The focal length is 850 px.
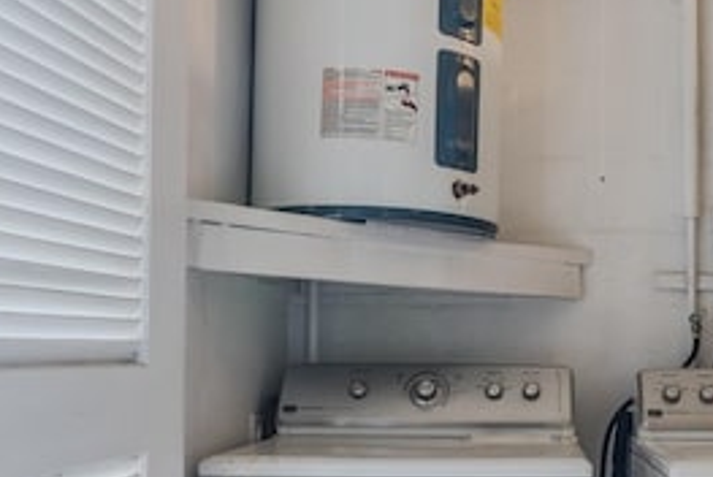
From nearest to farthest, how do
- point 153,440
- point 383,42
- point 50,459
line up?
point 50,459 < point 153,440 < point 383,42

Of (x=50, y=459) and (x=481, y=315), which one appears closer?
(x=50, y=459)

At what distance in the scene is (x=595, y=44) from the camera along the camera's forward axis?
7.77 ft

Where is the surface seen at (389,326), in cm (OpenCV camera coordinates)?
(9, 24, 236)

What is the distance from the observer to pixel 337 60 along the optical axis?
177 cm

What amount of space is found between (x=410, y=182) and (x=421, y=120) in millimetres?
125

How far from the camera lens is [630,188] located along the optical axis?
229 centimetres

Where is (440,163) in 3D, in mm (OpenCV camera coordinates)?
(176, -147, 1760)

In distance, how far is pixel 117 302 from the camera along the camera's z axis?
1.29 metres

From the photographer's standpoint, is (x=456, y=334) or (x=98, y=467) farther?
(x=456, y=334)

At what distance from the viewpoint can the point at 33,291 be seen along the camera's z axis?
1.11 metres

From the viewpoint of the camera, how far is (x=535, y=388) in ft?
6.53

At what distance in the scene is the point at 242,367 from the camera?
2025 millimetres

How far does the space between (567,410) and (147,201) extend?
110 centimetres

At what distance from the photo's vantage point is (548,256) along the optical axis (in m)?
2.09

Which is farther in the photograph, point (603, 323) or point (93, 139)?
point (603, 323)

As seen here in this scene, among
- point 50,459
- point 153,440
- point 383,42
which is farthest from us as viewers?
point 383,42

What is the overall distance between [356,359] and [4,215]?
1406 mm

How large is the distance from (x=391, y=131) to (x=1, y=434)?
956 mm

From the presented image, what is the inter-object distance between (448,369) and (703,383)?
24.3 inches

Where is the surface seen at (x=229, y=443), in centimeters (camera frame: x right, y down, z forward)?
(-27, 45, 190)

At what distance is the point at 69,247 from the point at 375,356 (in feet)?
4.21

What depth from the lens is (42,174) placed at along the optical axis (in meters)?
1.14
